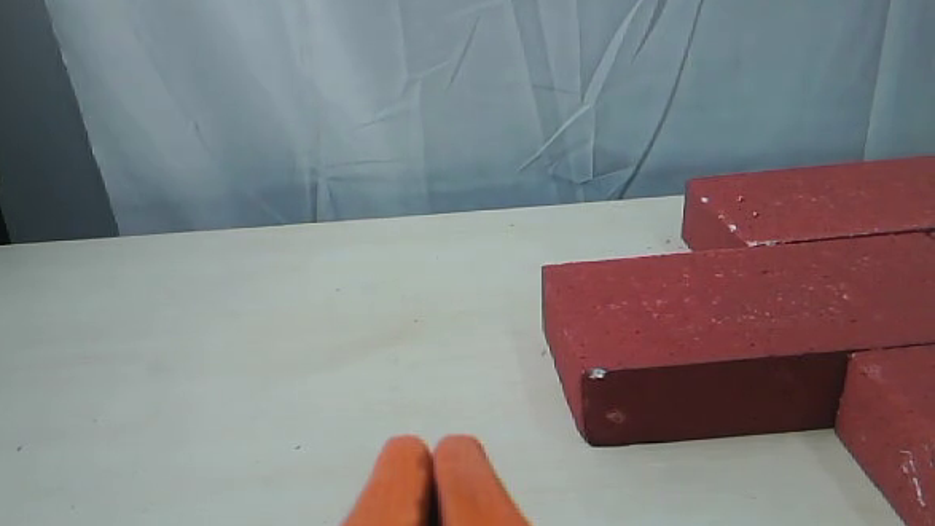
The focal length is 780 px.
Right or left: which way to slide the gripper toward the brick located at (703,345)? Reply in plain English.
Compared with the jaws, the brick located at (703,345) is off to the right.
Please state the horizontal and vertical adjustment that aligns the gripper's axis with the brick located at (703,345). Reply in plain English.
The alignment correction needed for the brick located at (703,345) in the gripper's frame is 5.6 inches right and 3.8 inches down.
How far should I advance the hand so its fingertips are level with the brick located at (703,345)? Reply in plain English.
In the gripper's forward direction, the gap from the tips to the brick located at (703,345) measures 10.5 inches.
